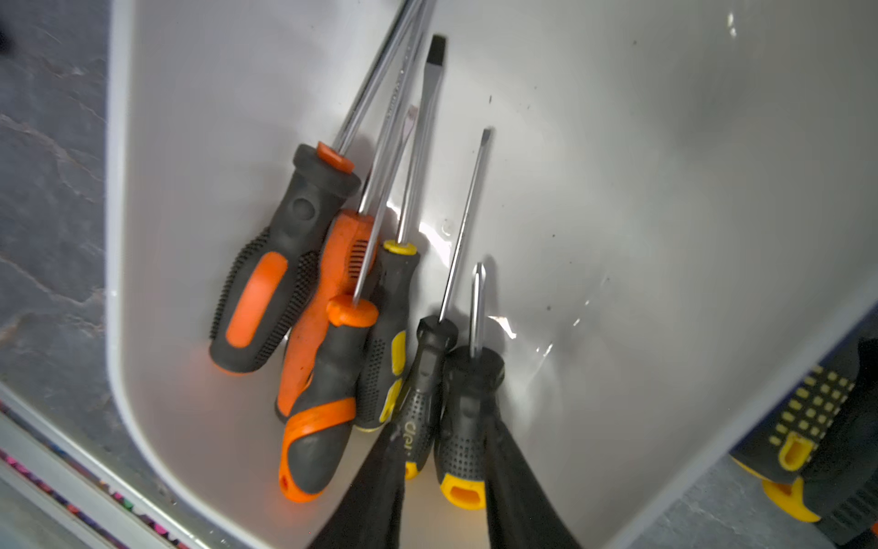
how much to move the arm left or right and up or down so it lines up with the silver shaft at [486, 132]
Use cm. Tell me briefly.
Adjust 1.7 centimeters right and 7.8 centimeters up.
If the gripper moves 20 centimeters in the direction it points, is it still short of the silver shaft at [486, 132], or not?
no
How big is the sideways gap from the hand to the big screwdriver at [419, 405], and which way? Use cm. Tell me briefly.
1.0 centimeters left, approximately.
Along the approach axis only, how far from the fingertips to the big screwdriver at [419, 405]? Use cm. Tell me briefly.
3.5 centimeters from the fingertips.
